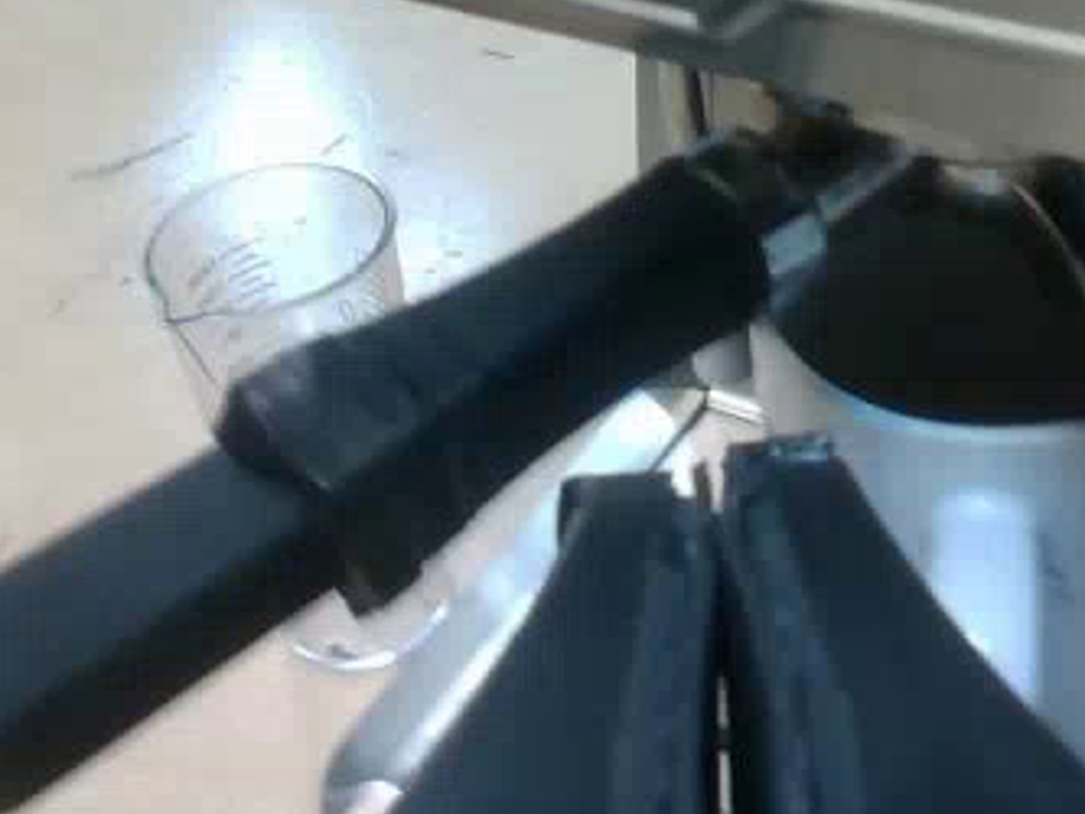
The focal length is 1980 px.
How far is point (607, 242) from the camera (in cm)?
26.5
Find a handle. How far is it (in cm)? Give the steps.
Pixel: (386, 428)
Edge pixels: (279, 358), (420, 569)
Apparent size = √((420 - 279)² + (569 - 358)²) = 254 px
True size ≈ 3.1 cm
Distance = focal length × true size / apparent size = 1980 × 3.1 / 254 = 24.2 cm
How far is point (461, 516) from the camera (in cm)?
24.6
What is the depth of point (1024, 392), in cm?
31.5
